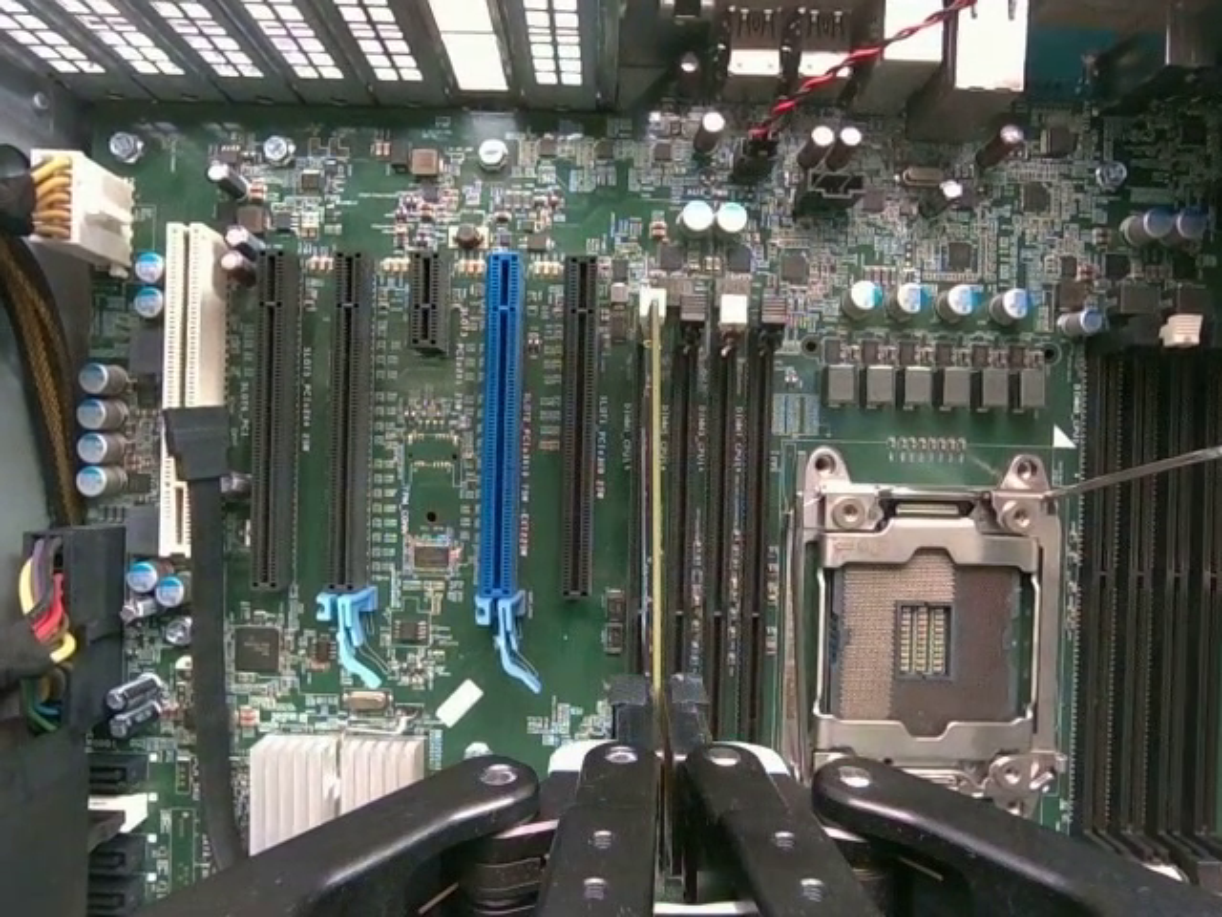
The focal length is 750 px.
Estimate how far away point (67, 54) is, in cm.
18.3
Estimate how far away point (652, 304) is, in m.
0.186
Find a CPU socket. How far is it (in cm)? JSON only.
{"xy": [930, 583], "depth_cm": 20.3}
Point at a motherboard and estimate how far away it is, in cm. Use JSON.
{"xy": [600, 400], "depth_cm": 20.5}
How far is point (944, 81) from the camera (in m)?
0.181
